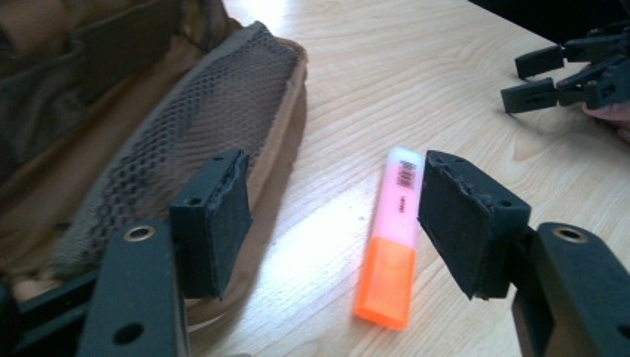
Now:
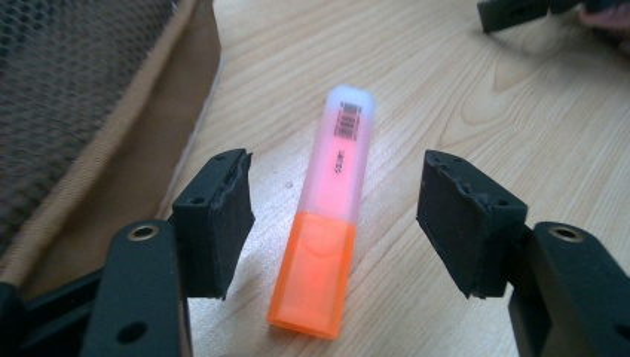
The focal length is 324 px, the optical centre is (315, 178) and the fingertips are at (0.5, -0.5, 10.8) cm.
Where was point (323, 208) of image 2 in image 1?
[392, 236]
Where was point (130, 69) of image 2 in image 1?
[265, 126]
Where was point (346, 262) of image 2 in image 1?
[411, 274]
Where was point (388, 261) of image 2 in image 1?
[436, 281]
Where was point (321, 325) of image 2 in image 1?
[397, 315]
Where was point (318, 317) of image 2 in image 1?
[394, 309]
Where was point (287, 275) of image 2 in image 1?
[370, 280]
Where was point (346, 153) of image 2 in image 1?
[407, 198]
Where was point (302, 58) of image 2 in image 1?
[364, 123]
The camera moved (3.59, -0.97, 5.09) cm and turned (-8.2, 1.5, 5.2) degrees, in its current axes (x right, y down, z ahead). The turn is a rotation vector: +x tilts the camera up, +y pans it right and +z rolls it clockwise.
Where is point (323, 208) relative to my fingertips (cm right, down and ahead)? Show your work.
Match in image 1: (392, 236)
Lens distortion: small
Without the rotation = (392, 236) rotated by (8.2, -1.5, -5.2) degrees = (385, 182)
Parallax in x = 385 - 323 = 62 px
Pixels from centre = 385 - 315 = 70 px
Depth = (focal length * move right - pixels from centre * move ahead) / parallax = (324 * 3.59 - 70 * 5.09) / 62 = (1163.16 - 356.3) / 62 = 806.86 / 62 = 13.0 cm
Right of the camera = (x - centre x) * depth / focal length = (323 - 315) * 13.0 / 324 = 0.3 cm
Down from the camera = (y - centre y) * depth / focal length = (208 - 178) * 13.0 / 324 = 1.2 cm
Offset = (right, down, depth) - fingertips = (0.3, 1.2, 13.0) - (0.5, -0.5, 10.8) = (-0.2, 1.7, 2.2) cm
Between the fingers? no
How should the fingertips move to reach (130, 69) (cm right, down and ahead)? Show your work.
Match in image 1: (265, 126)
Lens distortion: small
Without the rotation = (265, 126) rotated by (8.2, -1.5, -5.2) degrees = (248, 82)
Parallax in x = 248 - 130 = 118 px
Pixels from centre = 248 - 315 = -67 px
Depth = (focal length * move right - pixels from centre * move ahead) / parallax = (324 * 3.59 - (-67) * 5.09) / 118 = (1163.16 - (-341.03)) / 118 = 1504.19 / 118 = 12.7 cm
Right of the camera = (x - centre x) * depth / focal length = (130 - 315) * 12.7 / 324 = -7.3 cm
Down from the camera = (y - centre y) * depth / focal length = (69 - 178) * 12.7 / 324 = -4.3 cm
Offset = (right, down, depth) - fingertips = (-7.3, -4.3, 12.7) - (0.5, -0.5, 10.8) = (-7.8, -3.8, 1.9) cm
Between the fingers? no
